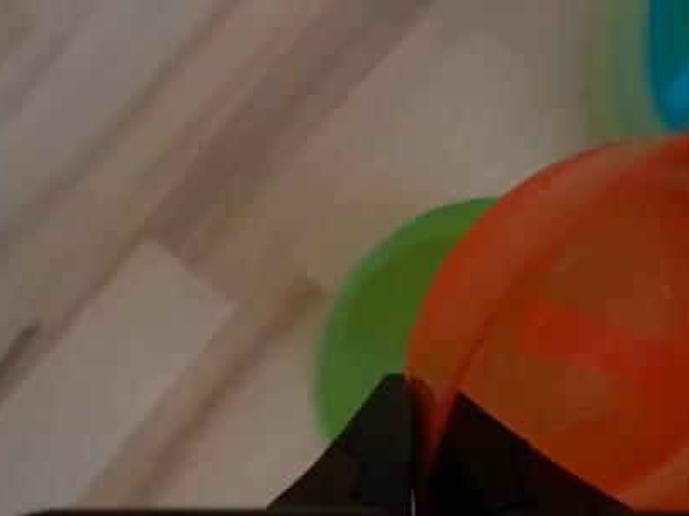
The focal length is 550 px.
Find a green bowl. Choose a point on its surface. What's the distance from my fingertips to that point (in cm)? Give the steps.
Where the fingertips would meet: pixel (416, 406), depth ~ 11.0 cm
Green bowl: pixel (370, 321), depth ~ 22.0 cm
Ahead = object depth - fingertip depth = 22.0 - 11.0 = 11.0 cm
Right of the fingertips ~ -0.8 cm
Down from the fingertips ~ -1.5 cm
Distance = sqrt(ahead**2 + right**2 + down**2) = sqrt(11.0**2 + (-0.8)**2 + (-1.5)**2) = 11.1 cm
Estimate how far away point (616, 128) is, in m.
0.223
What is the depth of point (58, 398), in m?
0.204
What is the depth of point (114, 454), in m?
0.212
